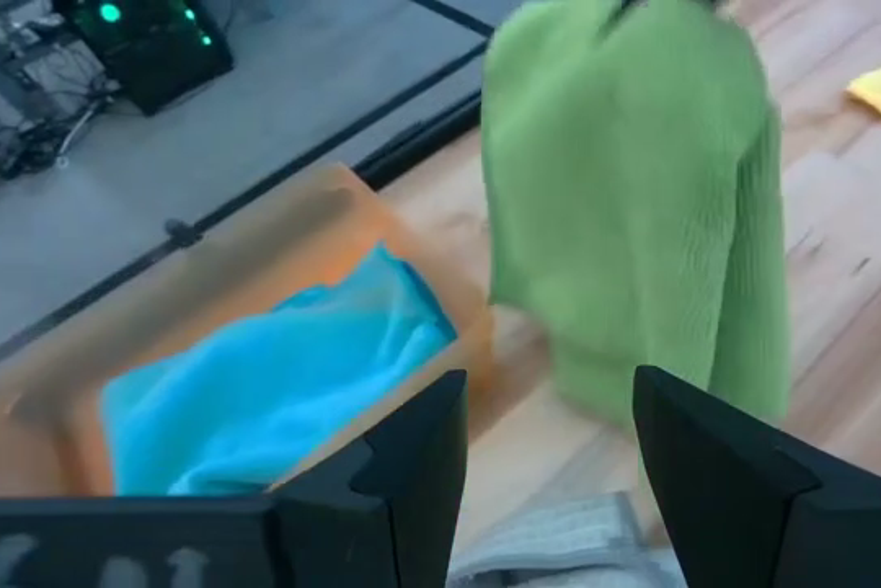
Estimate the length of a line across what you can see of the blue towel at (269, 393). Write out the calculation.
Actual span: about 20.0 cm
Edges: (115, 471), (438, 308)
Span in the image = sqrt((438 - 115)^2 + (471 - 308)^2) = 362 px
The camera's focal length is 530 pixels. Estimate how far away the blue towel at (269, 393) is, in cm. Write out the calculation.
Depth = focal length * actual span / span in the image = 530 * 20.0 / 362 = 29.3 cm
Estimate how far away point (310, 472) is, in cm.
6.5
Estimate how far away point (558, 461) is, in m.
0.287
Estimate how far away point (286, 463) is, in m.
0.275
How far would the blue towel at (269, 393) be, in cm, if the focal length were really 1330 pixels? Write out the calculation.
Depth = focal length * actual span / span in the image = 1330 * 20.0 / 362 = 73.5 cm
